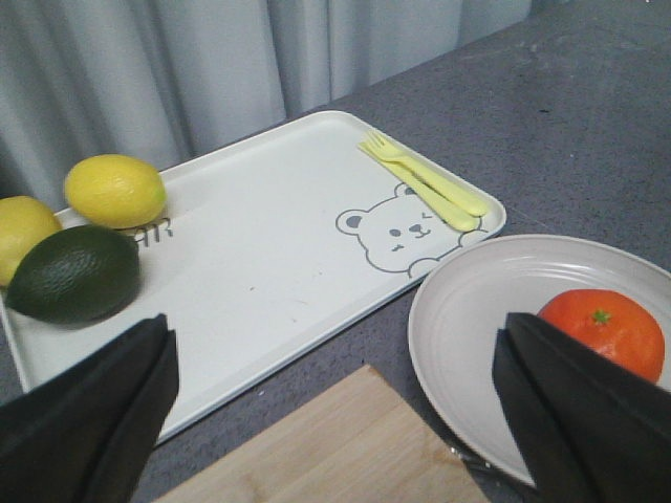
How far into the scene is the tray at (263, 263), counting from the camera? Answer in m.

0.418 m.

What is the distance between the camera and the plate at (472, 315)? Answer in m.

0.362 m.

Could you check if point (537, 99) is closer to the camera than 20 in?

No.

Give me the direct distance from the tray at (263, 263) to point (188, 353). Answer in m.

0.096 m.

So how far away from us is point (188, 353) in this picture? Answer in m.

0.353 m.

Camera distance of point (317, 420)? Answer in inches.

11.7 in.

